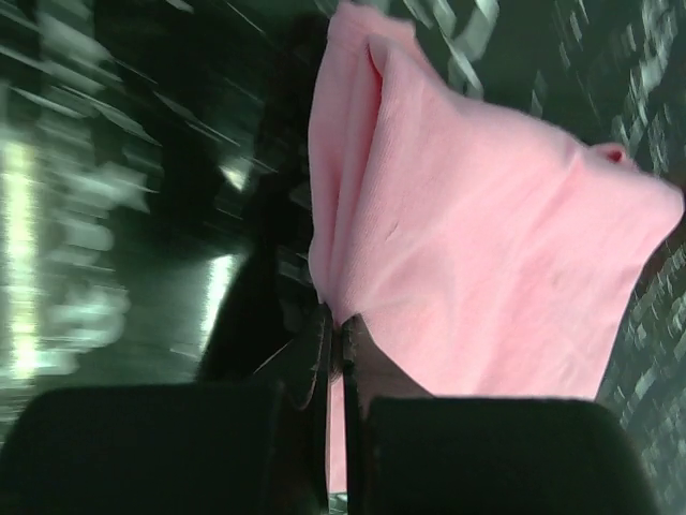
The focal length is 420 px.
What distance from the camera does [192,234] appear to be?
15.8 cm

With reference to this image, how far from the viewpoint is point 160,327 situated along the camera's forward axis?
0.167 meters

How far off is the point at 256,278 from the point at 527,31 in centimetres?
16.5

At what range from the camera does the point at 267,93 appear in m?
0.150

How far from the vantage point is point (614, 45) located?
0.215m

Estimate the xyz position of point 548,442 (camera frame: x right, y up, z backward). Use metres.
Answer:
(0.016, -0.014, -0.032)

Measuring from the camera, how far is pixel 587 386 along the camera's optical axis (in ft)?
0.949

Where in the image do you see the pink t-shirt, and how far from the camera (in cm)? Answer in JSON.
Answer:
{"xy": [481, 268], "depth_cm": 19.0}

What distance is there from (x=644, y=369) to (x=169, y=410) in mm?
487

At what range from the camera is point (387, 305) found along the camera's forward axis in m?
0.148

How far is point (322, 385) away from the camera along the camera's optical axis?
0.269 ft

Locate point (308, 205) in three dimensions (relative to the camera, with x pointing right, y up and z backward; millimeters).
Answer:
(-15, 23, -175)

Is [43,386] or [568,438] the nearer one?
[568,438]

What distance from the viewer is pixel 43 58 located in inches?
4.69

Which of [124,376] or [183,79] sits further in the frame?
[124,376]

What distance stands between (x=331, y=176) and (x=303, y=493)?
93 mm

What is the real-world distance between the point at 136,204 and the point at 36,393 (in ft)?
0.272

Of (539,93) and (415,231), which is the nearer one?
(415,231)
